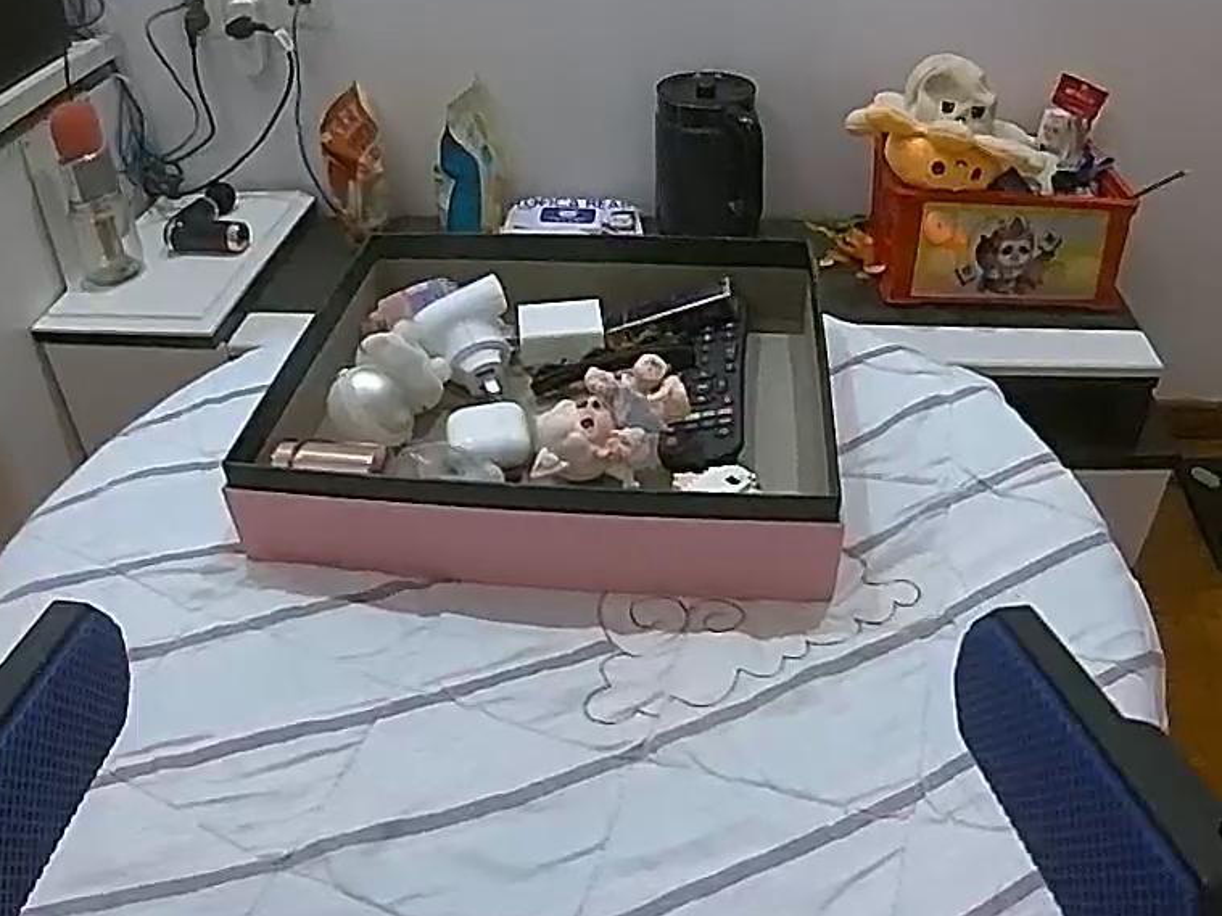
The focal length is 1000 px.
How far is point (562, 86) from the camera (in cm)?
137.7
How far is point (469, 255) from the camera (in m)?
0.630
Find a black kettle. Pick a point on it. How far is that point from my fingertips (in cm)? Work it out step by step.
Where the fingertips would meet: at (543, 608), depth ≈ 12.9 cm
Black kettle: at (710, 165), depth ≈ 124.7 cm
Forward = object depth - fingertip depth = 124.7 - 12.9 = 111.8 cm
Right of the fingertips ≈ 22.3 cm
Down from the fingertips ≈ -25.4 cm
Total distance = √(forward² + right² + down²) = √(111.8² + 22.3² + (-25.4)²) = 116.8 cm
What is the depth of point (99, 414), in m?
1.328
